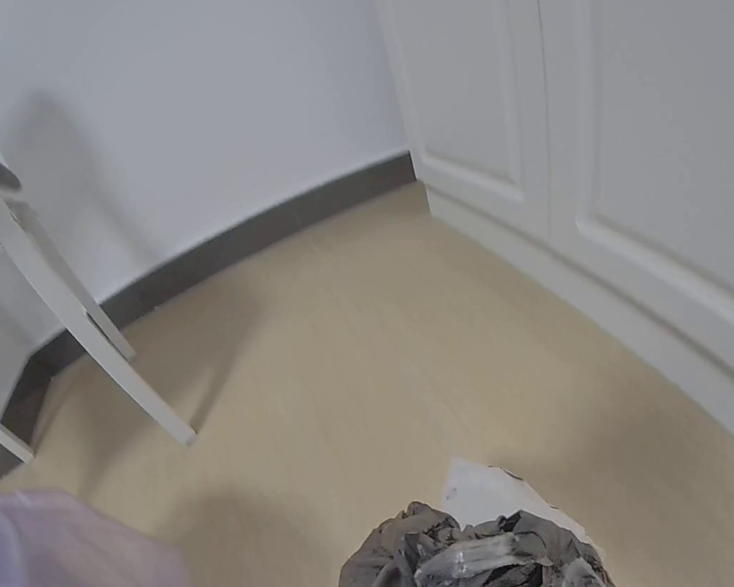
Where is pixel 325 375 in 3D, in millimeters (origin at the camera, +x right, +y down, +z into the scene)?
(-61, 115, 517)

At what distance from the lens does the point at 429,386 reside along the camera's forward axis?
445 mm

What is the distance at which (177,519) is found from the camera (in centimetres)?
39.1

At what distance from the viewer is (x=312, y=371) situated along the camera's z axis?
1.746 ft

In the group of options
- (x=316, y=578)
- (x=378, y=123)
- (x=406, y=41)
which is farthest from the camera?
(x=378, y=123)

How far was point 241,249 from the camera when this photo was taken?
0.919m

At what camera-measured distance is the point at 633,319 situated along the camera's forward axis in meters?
0.363

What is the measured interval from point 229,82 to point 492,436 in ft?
2.768

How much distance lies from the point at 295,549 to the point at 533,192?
50.6cm

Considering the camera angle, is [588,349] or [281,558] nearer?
[281,558]

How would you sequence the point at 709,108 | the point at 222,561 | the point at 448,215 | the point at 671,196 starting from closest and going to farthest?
the point at 709,108 < the point at 671,196 < the point at 222,561 < the point at 448,215

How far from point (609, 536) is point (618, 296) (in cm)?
27.2

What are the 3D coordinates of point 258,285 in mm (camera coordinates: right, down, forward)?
(-236, -21, 805)

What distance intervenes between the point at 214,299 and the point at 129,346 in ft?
0.704

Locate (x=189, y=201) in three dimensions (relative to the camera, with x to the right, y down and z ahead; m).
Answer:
(-0.408, -0.221, 0.830)

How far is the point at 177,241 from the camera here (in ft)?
2.810

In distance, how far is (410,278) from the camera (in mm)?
651

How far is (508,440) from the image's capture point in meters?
0.350

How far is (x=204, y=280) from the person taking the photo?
2.998 ft

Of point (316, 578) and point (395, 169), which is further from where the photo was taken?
point (395, 169)

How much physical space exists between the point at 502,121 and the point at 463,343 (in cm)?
29.8

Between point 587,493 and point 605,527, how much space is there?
38mm

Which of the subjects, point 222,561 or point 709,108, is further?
point 222,561
